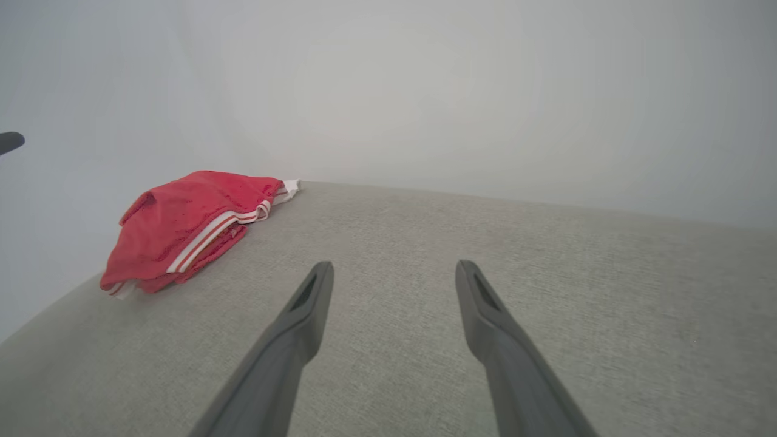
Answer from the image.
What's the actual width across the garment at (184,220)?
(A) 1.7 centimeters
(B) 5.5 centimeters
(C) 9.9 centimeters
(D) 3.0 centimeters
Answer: C
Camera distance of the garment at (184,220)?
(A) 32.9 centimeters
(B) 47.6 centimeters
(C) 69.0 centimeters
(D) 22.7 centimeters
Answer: A
